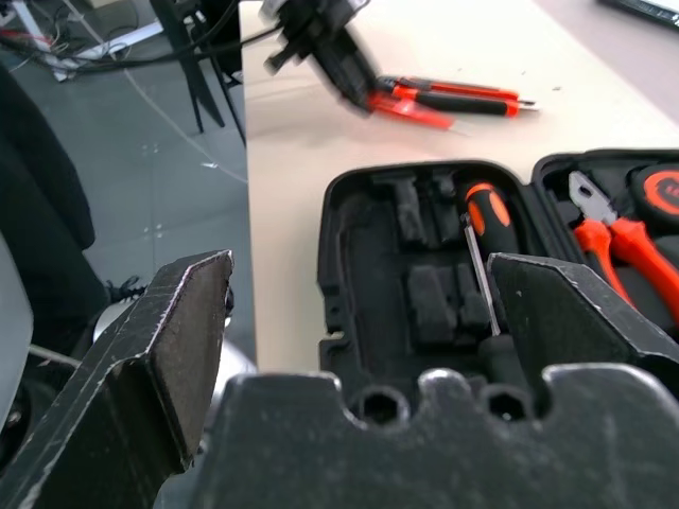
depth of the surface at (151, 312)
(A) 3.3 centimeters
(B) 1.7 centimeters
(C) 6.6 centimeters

C

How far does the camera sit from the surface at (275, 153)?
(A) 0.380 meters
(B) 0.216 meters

A

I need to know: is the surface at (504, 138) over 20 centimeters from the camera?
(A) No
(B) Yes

B

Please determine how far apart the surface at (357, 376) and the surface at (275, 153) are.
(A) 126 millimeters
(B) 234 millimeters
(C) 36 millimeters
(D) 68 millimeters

B

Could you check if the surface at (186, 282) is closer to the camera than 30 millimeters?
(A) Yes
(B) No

B

